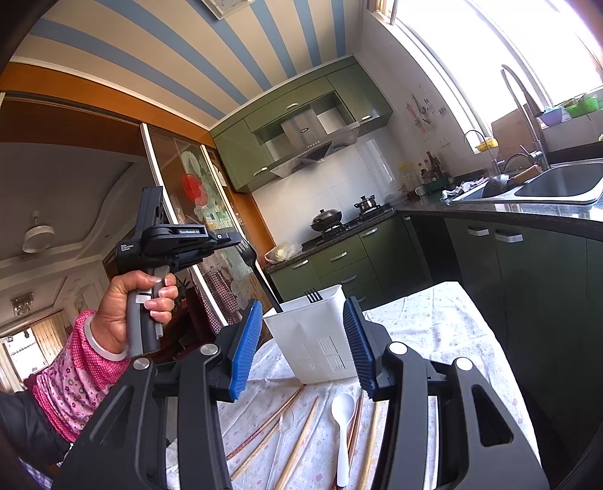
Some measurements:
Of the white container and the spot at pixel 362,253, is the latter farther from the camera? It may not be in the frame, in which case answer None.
Yes

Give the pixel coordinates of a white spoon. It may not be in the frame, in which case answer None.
343,411

